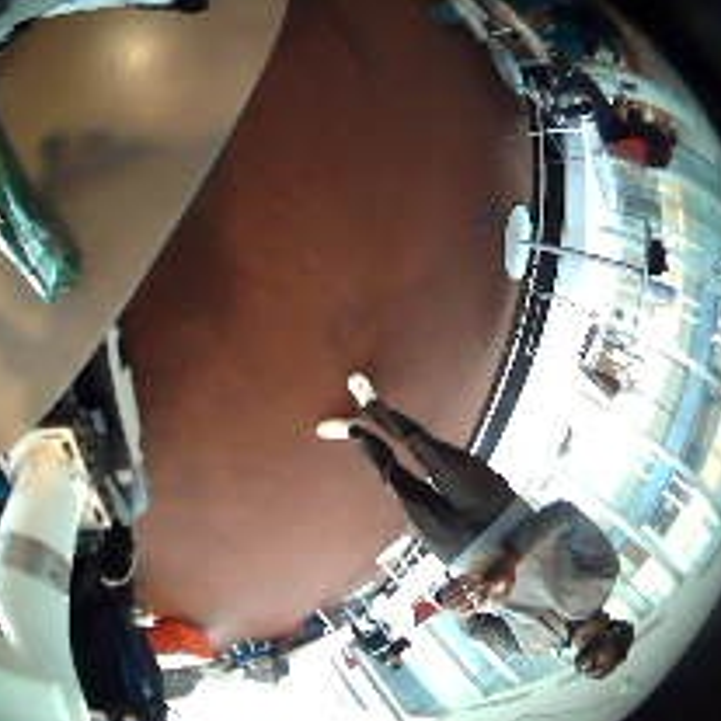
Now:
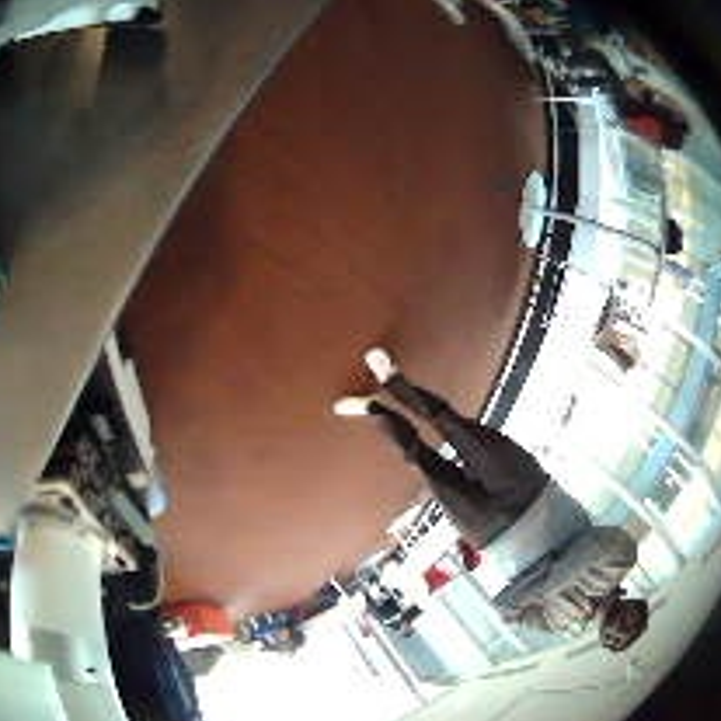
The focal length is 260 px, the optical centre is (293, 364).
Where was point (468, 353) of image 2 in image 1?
[455, 383]
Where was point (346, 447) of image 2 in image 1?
[330, 472]
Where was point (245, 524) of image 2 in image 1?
[228, 542]
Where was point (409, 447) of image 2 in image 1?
[383, 467]
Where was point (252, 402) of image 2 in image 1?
[239, 418]
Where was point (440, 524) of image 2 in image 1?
[429, 556]
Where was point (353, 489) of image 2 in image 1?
[339, 515]
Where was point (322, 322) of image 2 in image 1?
[307, 346]
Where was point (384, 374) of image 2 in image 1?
[365, 398]
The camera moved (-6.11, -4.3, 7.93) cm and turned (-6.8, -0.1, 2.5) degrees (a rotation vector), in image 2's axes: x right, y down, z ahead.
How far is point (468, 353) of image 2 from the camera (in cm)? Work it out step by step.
Same point in image 1: (455, 383)
Lens distortion: too large to triangulate
Depth by eye ≈ 172.4 cm
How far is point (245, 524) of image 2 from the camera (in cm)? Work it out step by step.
Same point in image 1: (228, 542)
Lens distortion: too large to triangulate
Depth by eye ≈ 153.6 cm
